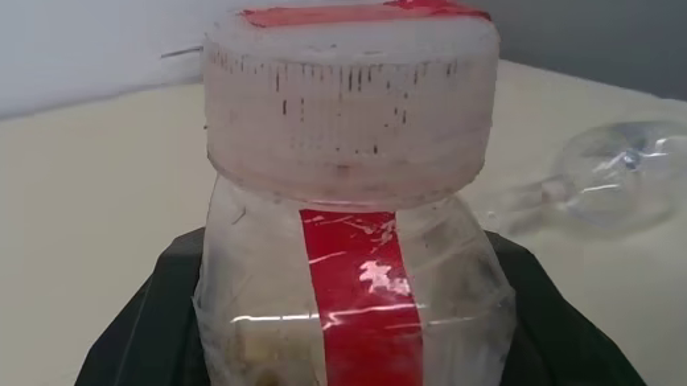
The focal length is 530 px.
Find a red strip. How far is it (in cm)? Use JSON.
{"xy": [362, 292], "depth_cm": 6.1}
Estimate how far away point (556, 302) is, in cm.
6.8
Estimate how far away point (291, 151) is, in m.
0.061
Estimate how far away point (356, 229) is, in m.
0.066
